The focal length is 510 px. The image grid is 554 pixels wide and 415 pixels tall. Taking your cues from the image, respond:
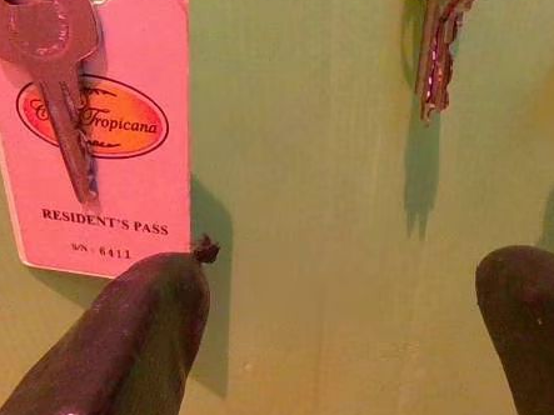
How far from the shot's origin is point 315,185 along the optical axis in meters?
0.17

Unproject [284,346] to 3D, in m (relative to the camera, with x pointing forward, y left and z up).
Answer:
(0.202, -0.003, -0.055)

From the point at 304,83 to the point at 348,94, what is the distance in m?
0.01

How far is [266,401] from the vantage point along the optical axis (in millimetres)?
213

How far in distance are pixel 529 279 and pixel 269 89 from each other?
3.74 inches

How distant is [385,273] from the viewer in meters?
0.20

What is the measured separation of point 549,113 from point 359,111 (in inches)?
3.03

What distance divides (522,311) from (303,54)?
0.10m

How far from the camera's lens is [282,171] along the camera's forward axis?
0.543 feet

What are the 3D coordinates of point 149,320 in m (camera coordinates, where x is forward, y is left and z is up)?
(0.072, 0.018, -0.016)

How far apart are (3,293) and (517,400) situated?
14.2 centimetres

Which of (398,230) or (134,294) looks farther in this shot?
(398,230)

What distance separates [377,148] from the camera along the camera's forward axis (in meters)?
0.17

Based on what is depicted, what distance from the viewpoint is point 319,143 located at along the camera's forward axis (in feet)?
0.54

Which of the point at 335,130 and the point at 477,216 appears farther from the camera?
the point at 477,216

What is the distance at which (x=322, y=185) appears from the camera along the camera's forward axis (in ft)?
0.56

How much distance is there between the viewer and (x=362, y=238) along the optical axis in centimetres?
18.7

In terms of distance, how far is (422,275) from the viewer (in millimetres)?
205

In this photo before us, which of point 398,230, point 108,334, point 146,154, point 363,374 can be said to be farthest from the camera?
point 363,374

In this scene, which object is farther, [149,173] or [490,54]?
[490,54]

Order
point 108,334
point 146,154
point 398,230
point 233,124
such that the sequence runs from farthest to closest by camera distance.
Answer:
point 398,230 > point 233,124 > point 146,154 > point 108,334

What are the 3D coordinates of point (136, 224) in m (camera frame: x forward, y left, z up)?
(0.141, 0.038, -0.005)

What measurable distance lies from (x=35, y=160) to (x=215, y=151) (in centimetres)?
4.9
